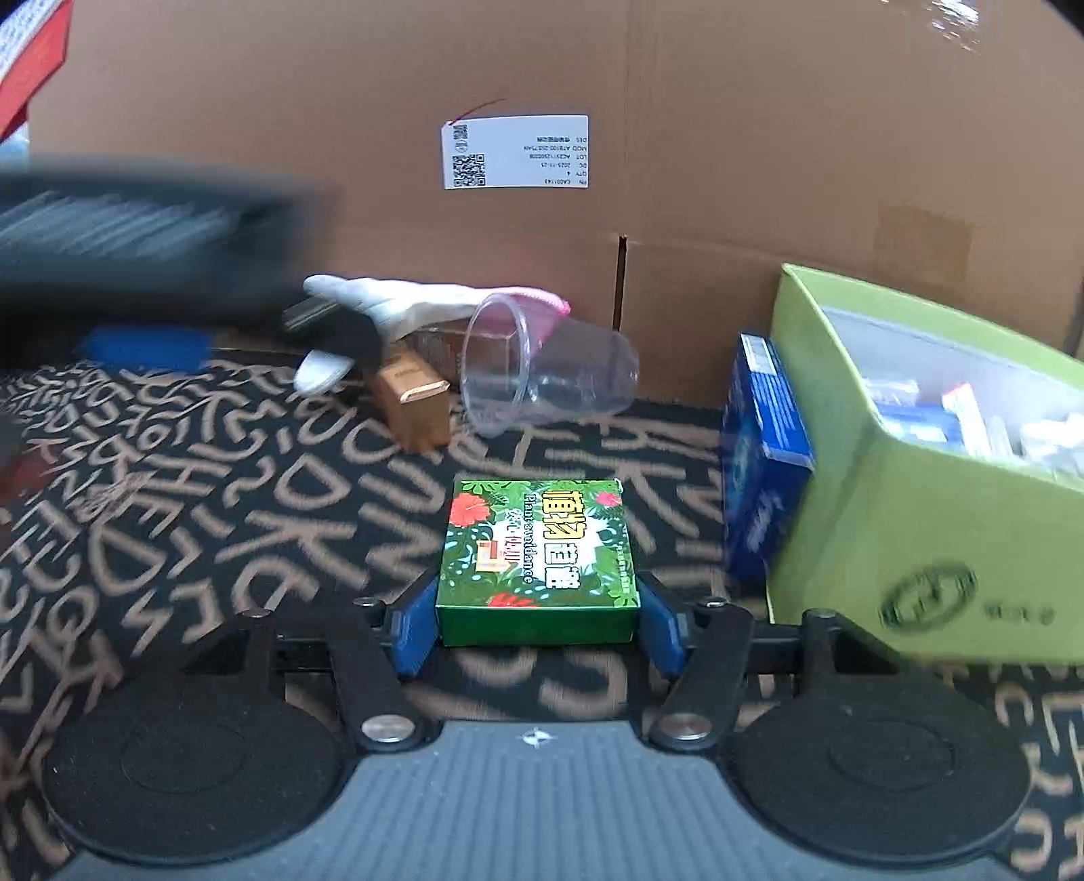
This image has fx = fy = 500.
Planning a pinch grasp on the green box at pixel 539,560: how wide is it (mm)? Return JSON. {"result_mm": 51}
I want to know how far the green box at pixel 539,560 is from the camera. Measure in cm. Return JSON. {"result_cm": 13.2}
